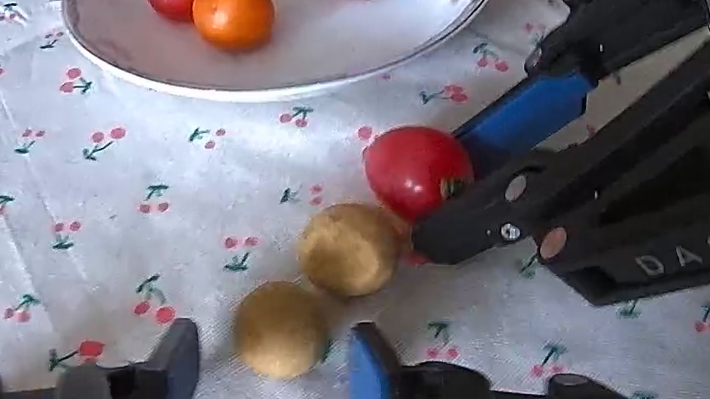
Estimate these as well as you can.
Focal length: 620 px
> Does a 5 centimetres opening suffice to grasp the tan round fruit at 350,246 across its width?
Yes
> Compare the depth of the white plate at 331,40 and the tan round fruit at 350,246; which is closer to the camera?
That would be the tan round fruit.
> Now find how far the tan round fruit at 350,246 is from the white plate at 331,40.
10.5 centimetres
